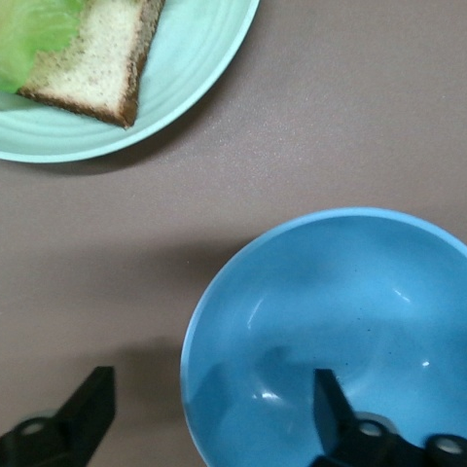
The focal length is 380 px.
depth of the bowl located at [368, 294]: 180 mm.
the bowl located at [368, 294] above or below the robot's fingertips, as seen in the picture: Above.
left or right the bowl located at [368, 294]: Right.
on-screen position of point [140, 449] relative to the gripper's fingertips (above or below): Below.
